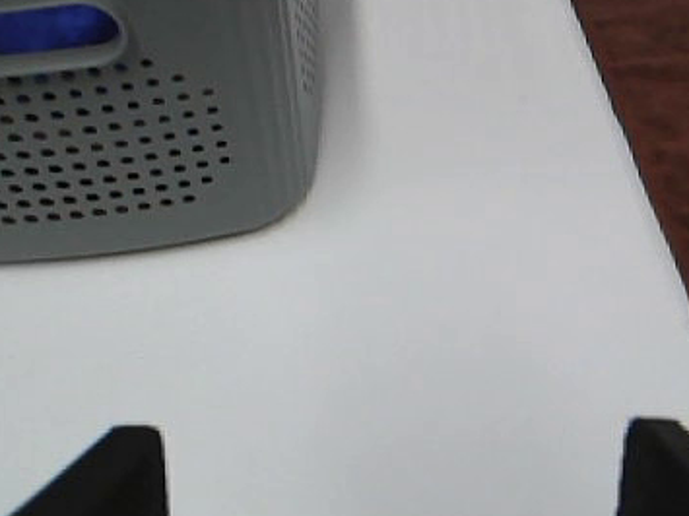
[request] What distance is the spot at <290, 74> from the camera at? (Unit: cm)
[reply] 42.8 cm
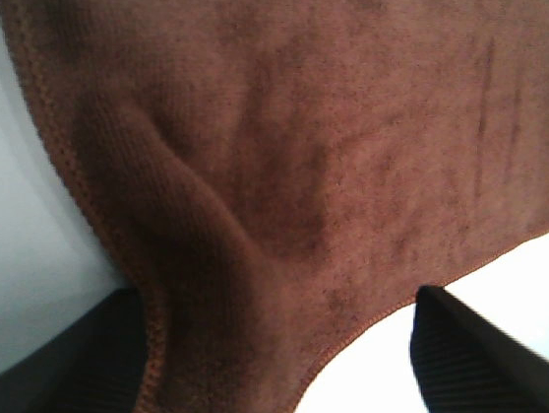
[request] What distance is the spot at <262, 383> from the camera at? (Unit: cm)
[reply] 13.8 cm
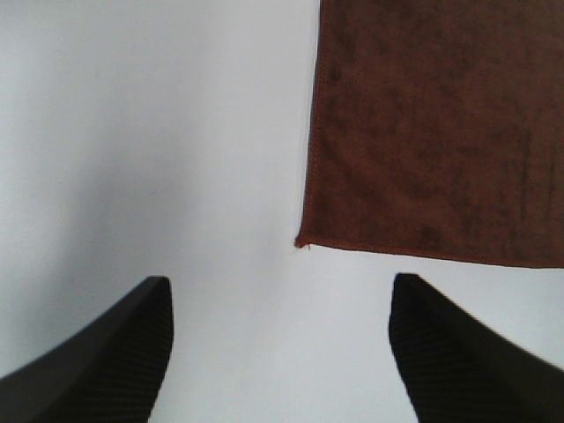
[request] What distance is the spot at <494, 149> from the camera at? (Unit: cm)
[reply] 32.8 cm
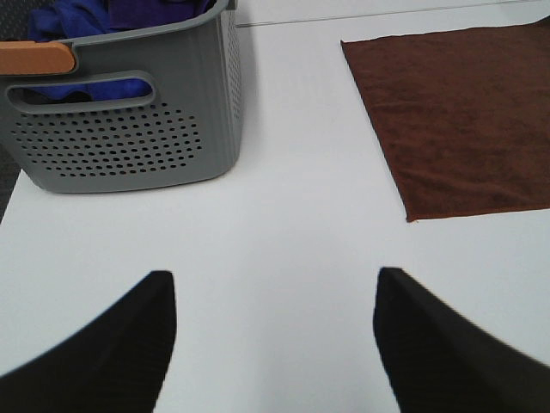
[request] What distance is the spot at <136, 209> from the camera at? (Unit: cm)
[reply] 45.6 cm
